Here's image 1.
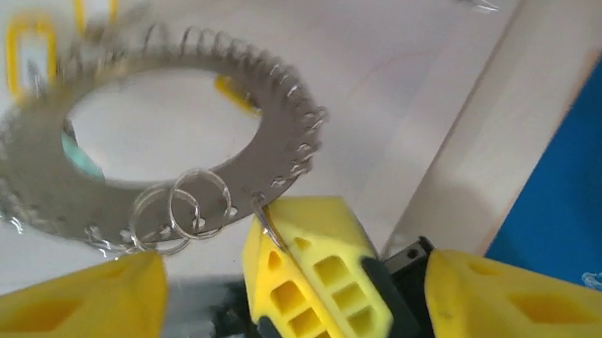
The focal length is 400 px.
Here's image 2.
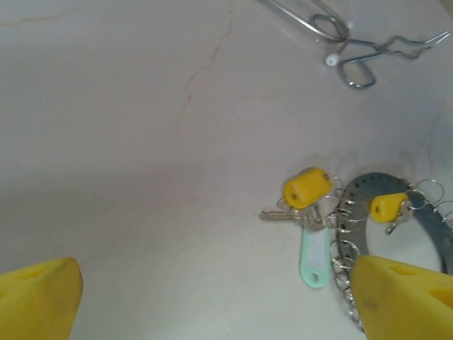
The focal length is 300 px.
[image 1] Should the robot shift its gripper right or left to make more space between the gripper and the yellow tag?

Right

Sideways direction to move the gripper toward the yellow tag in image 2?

Right

